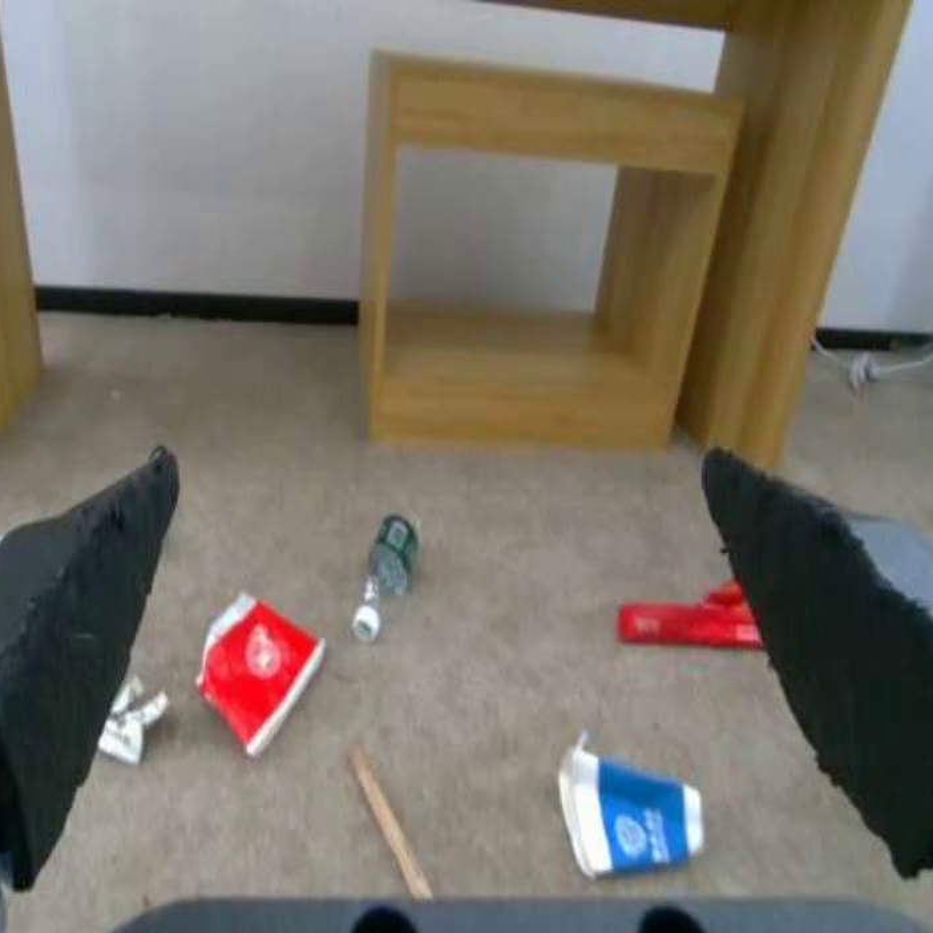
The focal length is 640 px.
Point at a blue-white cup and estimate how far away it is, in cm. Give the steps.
Pixel: (629, 826)
Edge pixels: (560, 808), (698, 791)
Apparent size = sqrt((698 - 560)^2 + (808 - 791)^2) = 139 px
Actual size ≈ 12.8 cm
Depth = focal length * actual size / apparent size = 640 * 12.8 / 139 = 58.9 cm
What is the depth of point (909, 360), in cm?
170.1
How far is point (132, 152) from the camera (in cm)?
139.1
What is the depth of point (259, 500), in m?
0.99
